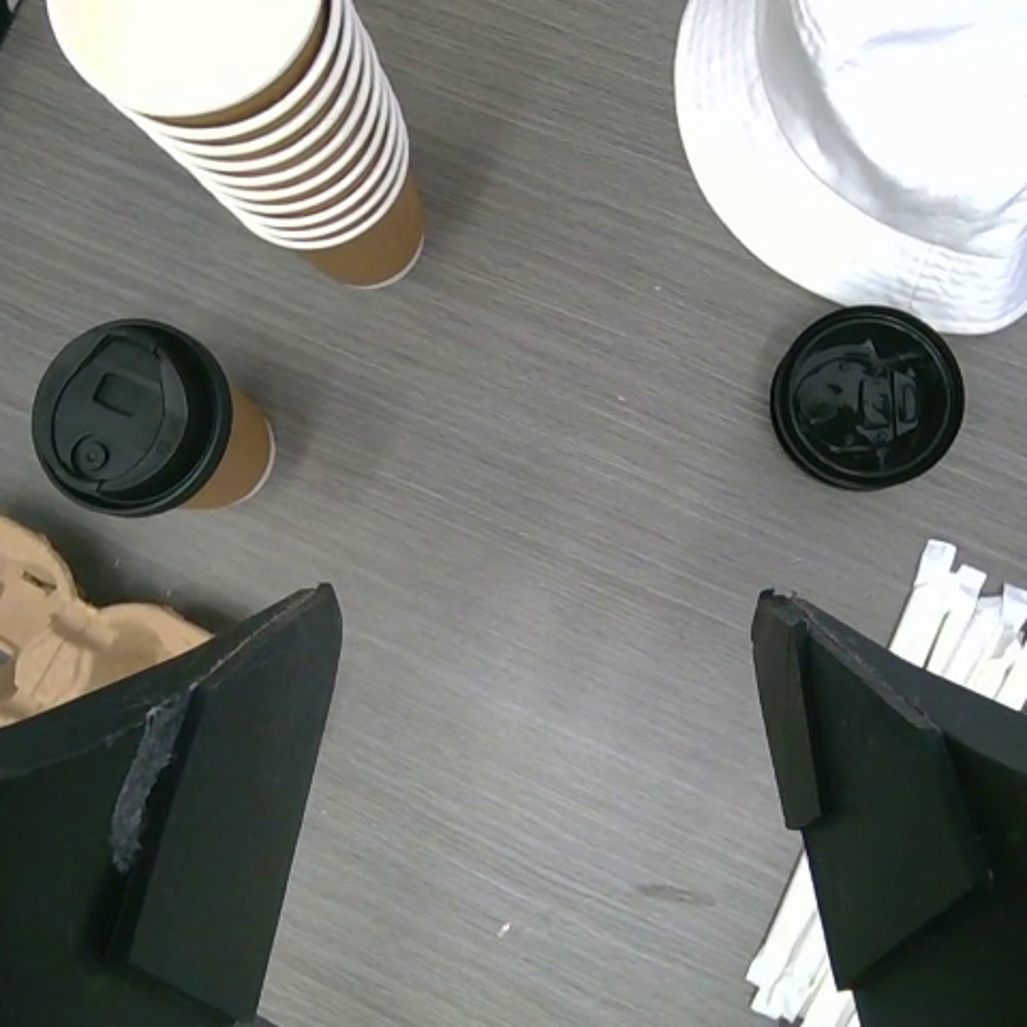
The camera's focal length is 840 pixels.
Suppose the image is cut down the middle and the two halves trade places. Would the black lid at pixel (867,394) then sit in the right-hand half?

No.

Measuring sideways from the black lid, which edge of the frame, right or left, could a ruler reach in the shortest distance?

Right.

